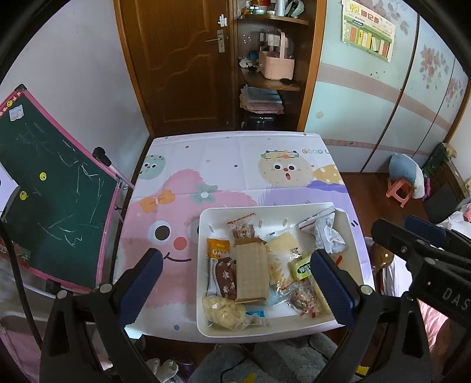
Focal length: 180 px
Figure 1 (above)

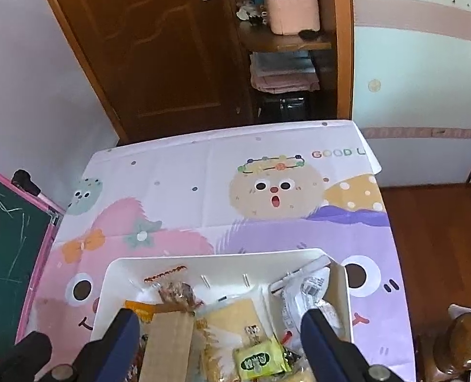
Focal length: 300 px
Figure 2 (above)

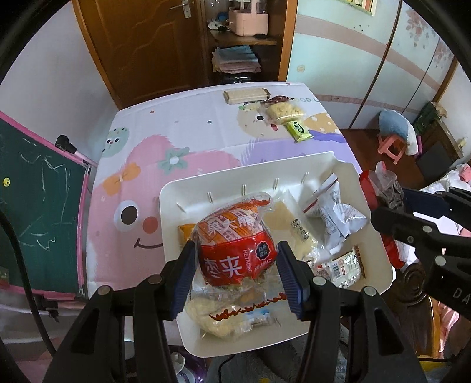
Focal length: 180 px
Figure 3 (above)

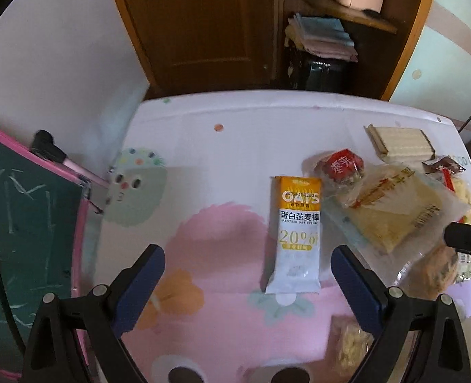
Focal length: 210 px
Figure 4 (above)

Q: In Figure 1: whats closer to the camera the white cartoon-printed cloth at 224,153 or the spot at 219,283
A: spot at 219,283
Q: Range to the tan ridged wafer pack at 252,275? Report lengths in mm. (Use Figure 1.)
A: 304
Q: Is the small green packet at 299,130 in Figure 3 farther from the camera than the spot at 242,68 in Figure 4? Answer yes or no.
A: No.
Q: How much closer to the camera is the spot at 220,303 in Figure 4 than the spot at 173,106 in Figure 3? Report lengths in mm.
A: 278
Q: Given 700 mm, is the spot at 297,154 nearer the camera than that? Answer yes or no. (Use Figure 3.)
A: Yes.
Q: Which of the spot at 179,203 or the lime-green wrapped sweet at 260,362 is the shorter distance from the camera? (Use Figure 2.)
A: lime-green wrapped sweet at 260,362
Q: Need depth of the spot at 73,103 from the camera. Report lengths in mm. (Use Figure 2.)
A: 1381
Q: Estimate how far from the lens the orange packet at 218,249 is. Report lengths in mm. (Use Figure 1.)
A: 370
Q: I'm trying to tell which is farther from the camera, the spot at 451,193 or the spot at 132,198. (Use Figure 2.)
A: spot at 451,193
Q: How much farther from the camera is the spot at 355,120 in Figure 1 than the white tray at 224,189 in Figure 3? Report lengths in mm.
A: 644
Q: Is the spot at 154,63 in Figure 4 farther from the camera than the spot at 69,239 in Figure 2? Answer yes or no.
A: Yes.
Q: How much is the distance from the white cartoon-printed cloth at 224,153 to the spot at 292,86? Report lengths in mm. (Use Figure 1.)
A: 668
